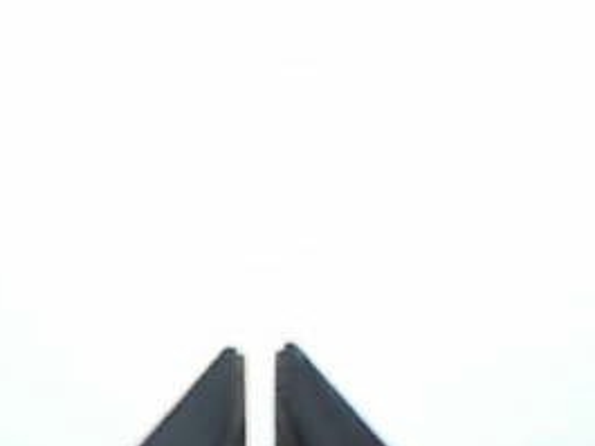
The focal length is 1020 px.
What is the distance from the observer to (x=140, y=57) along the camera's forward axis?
2.417 feet

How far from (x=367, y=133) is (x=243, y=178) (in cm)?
9.8

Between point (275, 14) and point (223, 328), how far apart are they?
239 mm

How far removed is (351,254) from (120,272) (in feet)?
0.57

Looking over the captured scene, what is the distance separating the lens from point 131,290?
76.5 centimetres

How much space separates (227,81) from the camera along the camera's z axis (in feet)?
2.44

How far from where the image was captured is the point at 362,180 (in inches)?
29.99

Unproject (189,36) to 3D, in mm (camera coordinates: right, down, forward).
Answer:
(-79, -137, 737)

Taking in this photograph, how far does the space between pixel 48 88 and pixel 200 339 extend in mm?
220

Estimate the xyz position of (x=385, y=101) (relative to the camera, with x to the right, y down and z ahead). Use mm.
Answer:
(65, -90, 754)

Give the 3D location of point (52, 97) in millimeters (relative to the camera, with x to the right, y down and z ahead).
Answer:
(-179, -92, 735)

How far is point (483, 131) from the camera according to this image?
761 millimetres

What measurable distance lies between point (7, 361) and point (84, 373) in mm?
57

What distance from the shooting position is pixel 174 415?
4.08 inches

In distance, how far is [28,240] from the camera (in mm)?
750

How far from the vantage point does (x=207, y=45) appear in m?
0.74

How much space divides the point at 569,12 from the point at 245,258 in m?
0.30

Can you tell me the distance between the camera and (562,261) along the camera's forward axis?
783 mm
